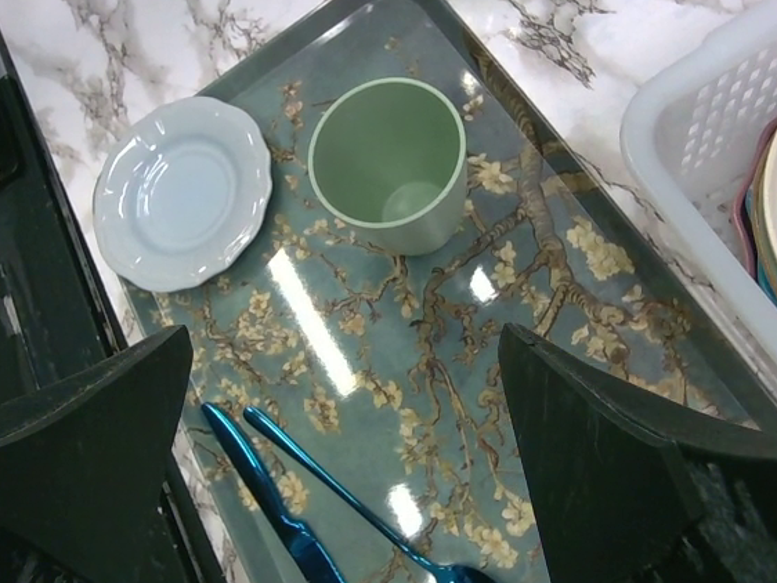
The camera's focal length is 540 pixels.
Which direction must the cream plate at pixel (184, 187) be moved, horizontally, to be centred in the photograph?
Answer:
Right
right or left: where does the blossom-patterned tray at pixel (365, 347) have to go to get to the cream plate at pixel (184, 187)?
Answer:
Left
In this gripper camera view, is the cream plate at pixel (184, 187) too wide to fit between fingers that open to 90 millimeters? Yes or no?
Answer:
Yes
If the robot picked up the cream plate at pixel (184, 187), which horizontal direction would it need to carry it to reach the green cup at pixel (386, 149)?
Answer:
Right
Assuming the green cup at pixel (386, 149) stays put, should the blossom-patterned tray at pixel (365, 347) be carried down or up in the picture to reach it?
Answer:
Up
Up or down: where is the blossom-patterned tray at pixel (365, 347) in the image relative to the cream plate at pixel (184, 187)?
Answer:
Down
